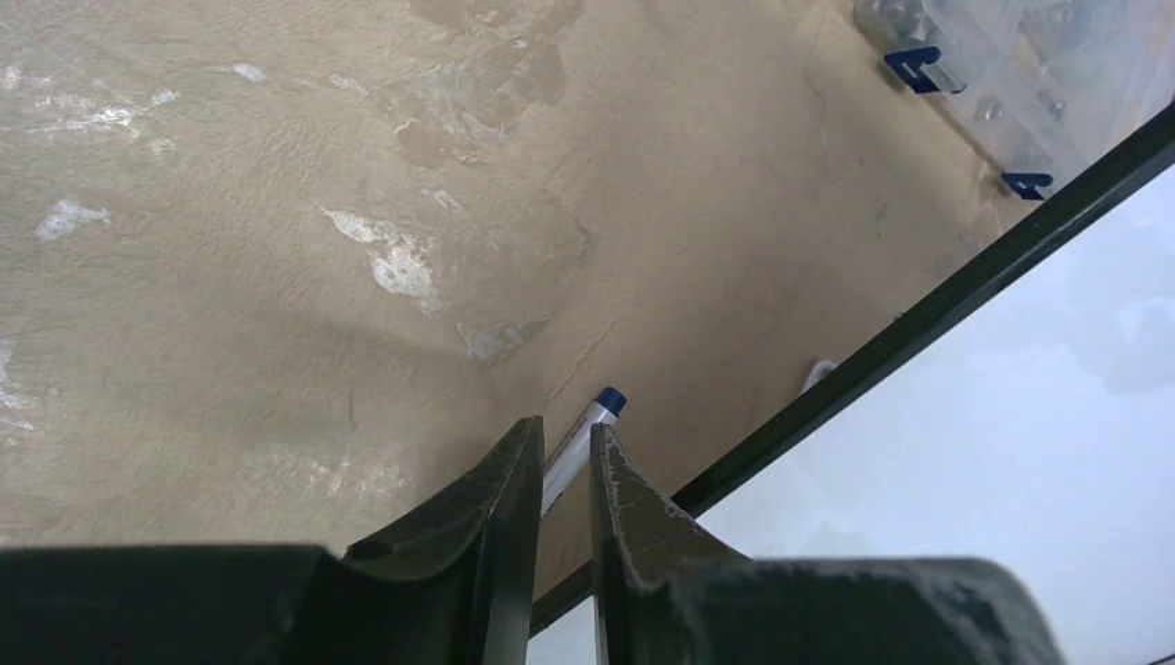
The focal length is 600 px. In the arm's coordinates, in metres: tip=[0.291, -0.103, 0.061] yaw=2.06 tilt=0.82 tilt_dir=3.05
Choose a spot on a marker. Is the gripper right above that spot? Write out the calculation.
Marker: pixel (556, 474)
Going straight down, the gripper lands at: (490, 387)
Error right in the picture ≈ 0.024 m
Error up in the picture ≈ -0.036 m
Picture right, in the arm's axes = (cos(yaw), sin(yaw)) = (cos(2.06), sin(2.06)) = (-0.470, 0.883)
Picture up, in the arm's axes = (-sin(yaw), cos(yaw)) = (-0.883, -0.470)
Move = error right × picture right + error up × picture up = 0.024 × (-0.470, 0.883) + (-0.036) × (-0.883, -0.470) = (0.021, 0.038) m
Goal = tip + move = (0.291, -0.103) + (0.021, 0.038) = (0.312, -0.065) m
Length of the move = √(0.021² + 0.038²) = 0.043 m
Lined up (within 0.02 m)? 0.043 ≥ 0.02, so no
